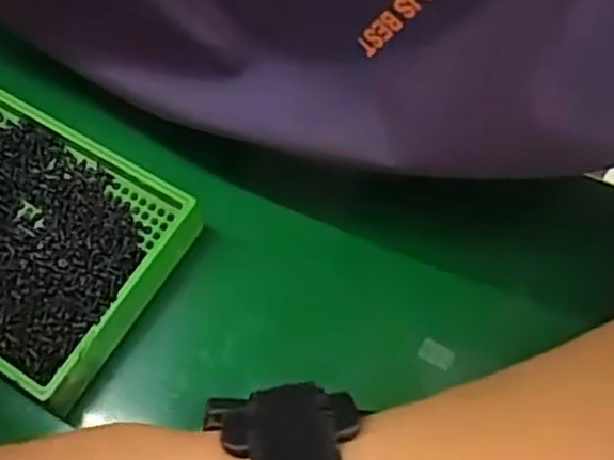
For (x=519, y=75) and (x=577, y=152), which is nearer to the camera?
(x=519, y=75)

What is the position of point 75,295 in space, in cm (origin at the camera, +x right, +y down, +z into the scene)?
(-8.4, 2.4, 26.4)

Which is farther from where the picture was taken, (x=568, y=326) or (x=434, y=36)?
(x=568, y=326)

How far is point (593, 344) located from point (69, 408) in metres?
0.18

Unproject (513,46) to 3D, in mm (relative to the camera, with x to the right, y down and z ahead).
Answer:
(54, -49, 196)

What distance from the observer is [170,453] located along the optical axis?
7.16 inches

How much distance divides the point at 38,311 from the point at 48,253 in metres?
0.02

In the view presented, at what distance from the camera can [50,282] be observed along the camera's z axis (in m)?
0.27

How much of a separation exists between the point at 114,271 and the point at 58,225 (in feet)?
0.11

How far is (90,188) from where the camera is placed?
291 mm

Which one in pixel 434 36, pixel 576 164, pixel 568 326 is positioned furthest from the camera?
pixel 568 326

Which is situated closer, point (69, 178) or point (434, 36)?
point (434, 36)

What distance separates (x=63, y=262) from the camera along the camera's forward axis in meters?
0.27

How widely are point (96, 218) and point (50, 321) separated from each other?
0.146 feet

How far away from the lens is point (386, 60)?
0.23m

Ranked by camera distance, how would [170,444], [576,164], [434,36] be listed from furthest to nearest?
1. [576,164]
2. [434,36]
3. [170,444]

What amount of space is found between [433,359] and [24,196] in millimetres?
172

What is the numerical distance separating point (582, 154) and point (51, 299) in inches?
7.35

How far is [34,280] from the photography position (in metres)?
0.27

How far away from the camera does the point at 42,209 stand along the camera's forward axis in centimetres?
28.8

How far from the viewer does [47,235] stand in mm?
278

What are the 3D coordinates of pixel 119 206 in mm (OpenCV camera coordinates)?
(-75, -9, 288)

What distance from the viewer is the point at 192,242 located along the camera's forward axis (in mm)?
297
